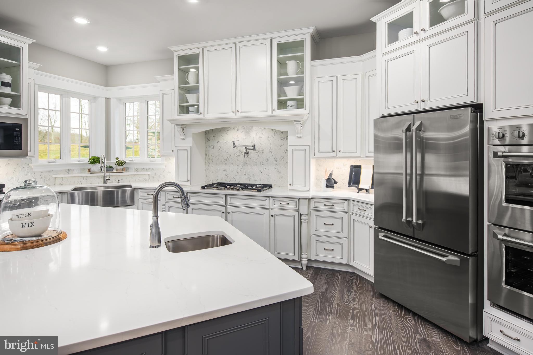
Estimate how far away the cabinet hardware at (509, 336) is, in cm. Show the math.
Edges: (499, 330), (520, 341)
Real span ~ 15.9 cm
Span in pixels = sqrt((520 - 499)**2 + (341 - 330)**2) = 24 px
Focal length ~ 280 px
Depth = focal length * real span / span in pixels = 280 * 15.9 / 24 = 185.5 cm
